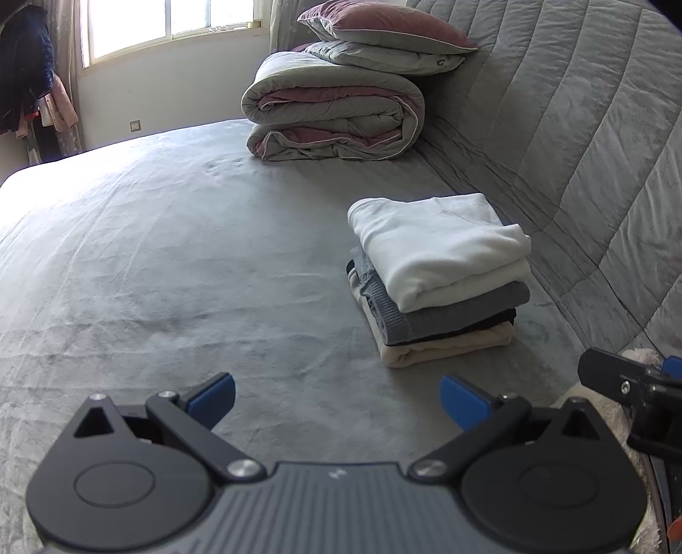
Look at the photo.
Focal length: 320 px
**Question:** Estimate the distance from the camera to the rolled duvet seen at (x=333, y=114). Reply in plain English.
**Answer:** The rolled duvet seen at (x=333, y=114) is at a depth of 766 millimeters.

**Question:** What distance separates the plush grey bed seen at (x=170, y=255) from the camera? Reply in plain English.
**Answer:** The camera sees the plush grey bed seen at (x=170, y=255) at a depth of 529 millimeters.

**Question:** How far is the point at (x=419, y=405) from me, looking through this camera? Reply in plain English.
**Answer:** The point at (x=419, y=405) lies at roughly 358 millimeters from the camera.

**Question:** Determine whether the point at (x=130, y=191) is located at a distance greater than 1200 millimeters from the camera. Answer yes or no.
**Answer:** no

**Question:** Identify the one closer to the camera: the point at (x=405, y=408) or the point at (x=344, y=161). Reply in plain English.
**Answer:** Out of the point at (x=405, y=408) and the point at (x=344, y=161), closest to the camera is the point at (x=405, y=408).

